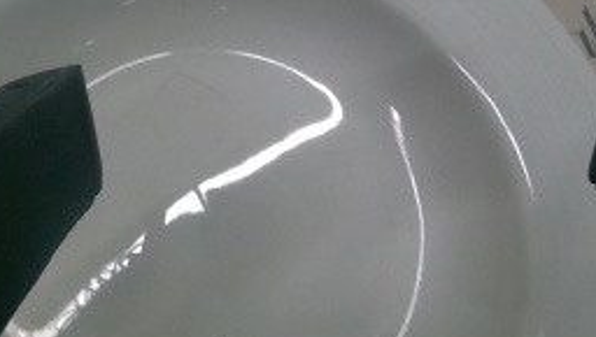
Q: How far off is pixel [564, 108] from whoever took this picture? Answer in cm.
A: 13.0 centimeters.
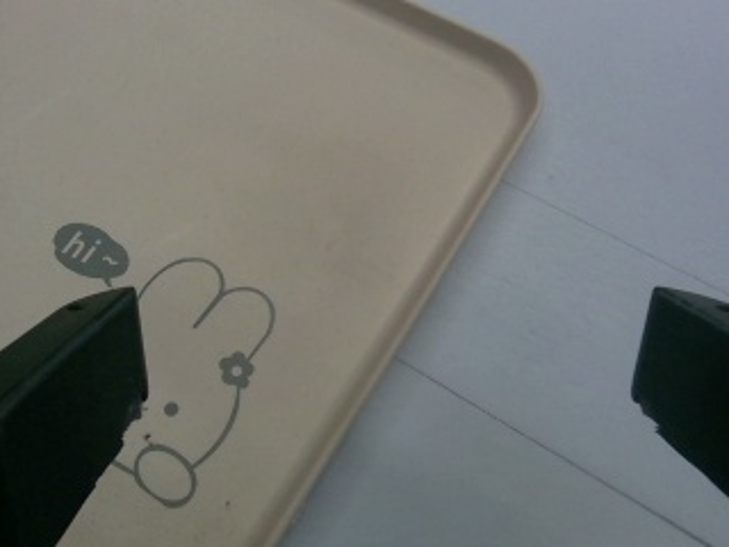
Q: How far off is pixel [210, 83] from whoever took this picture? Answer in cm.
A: 21.7 centimeters.
